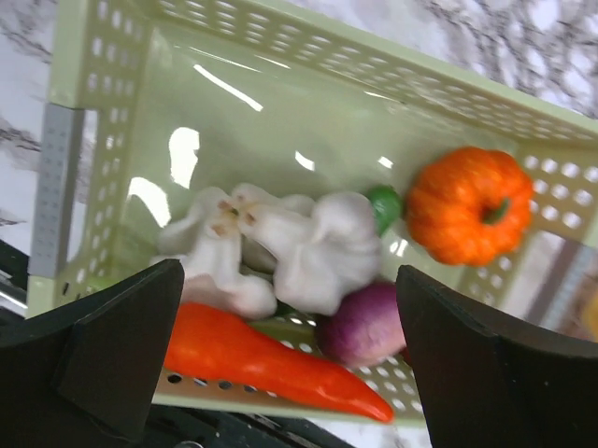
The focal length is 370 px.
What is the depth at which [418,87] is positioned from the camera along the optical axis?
207 millimetres

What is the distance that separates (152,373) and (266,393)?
11.2cm

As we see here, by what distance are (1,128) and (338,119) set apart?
20.8cm

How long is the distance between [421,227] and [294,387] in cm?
13.0

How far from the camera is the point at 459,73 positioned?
0.557 ft

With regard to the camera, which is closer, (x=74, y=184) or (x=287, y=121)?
(x=74, y=184)

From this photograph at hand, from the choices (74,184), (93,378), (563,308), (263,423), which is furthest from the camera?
(263,423)

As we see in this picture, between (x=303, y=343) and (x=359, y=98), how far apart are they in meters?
0.177

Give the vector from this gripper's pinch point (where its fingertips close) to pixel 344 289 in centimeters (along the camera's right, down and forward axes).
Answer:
(3.4, 2.0, 8.4)

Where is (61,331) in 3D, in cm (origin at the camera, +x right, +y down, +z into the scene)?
(-5.1, 2.2, 7.6)

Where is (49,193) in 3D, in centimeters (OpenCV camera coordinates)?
(-11.1, -1.5, 16.0)

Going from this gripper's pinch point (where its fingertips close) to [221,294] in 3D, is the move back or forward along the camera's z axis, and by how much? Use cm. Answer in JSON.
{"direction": "forward", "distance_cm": 6.3}

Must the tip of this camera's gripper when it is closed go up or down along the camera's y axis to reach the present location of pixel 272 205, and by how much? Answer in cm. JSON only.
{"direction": "up", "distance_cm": 3.2}

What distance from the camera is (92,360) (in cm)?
8.6

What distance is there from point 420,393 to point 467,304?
0.124ft

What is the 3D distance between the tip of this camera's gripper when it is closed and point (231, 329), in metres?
0.078

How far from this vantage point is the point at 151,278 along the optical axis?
120 millimetres

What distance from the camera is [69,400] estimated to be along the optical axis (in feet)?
0.255

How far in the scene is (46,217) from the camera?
0.162 metres

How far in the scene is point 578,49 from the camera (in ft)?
0.865

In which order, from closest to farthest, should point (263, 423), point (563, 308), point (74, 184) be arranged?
point (74, 184) → point (563, 308) → point (263, 423)

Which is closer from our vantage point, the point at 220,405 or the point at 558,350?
the point at 558,350

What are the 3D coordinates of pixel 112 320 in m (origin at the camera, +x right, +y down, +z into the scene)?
(-0.049, 0.024, 0.094)

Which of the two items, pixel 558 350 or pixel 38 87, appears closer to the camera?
pixel 558 350

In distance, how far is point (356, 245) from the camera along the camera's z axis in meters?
0.221

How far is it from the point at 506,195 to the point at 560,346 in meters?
0.183

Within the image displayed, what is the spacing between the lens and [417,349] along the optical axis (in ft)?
0.395
